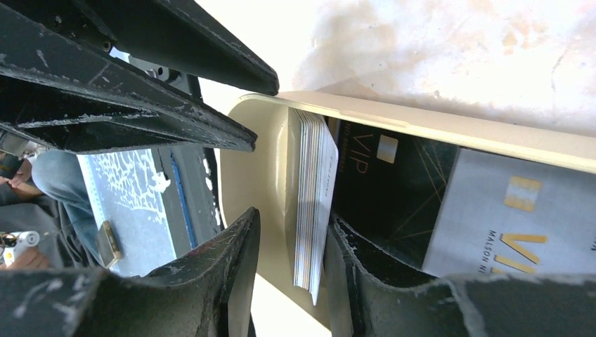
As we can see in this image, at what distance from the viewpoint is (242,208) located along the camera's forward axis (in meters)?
0.19

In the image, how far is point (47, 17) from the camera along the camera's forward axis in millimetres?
106

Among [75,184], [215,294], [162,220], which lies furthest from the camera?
[75,184]

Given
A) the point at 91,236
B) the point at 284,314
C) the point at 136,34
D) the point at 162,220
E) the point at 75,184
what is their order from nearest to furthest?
the point at 136,34, the point at 284,314, the point at 162,220, the point at 75,184, the point at 91,236

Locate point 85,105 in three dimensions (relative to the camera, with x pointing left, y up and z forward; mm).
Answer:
(73, 22, 102)

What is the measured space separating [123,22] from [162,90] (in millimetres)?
42

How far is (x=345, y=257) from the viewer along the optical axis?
0.09m

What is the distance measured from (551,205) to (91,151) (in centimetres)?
16.9

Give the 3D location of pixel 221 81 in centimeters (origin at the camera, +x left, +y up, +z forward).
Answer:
(3.3, 3.8, 12.9)

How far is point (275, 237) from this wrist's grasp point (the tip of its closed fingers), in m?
0.05

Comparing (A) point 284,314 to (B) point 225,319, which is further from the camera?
(A) point 284,314

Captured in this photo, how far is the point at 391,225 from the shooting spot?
13.7 centimetres

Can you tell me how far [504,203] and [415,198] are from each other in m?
0.03

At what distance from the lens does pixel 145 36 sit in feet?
0.38

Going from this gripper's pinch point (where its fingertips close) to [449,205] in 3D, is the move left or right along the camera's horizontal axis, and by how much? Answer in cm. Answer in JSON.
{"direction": "right", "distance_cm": 6.3}

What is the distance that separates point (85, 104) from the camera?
0.10 meters

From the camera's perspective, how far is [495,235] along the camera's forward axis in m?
0.11

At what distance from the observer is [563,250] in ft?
0.32

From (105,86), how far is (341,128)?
0.317ft

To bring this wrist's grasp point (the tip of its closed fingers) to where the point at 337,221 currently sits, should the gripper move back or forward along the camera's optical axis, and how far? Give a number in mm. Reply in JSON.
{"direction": "back", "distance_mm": 30}

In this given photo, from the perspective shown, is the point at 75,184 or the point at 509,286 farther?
the point at 75,184

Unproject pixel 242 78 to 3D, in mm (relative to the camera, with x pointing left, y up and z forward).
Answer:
(22, 37, 122)

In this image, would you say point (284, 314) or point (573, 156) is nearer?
point (573, 156)

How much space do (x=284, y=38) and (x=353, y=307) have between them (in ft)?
0.50

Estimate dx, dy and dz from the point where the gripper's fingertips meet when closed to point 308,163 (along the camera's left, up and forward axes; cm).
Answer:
(-0.9, 2.4, -0.9)

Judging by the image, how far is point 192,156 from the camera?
0.938ft

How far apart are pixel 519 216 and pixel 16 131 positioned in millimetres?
177
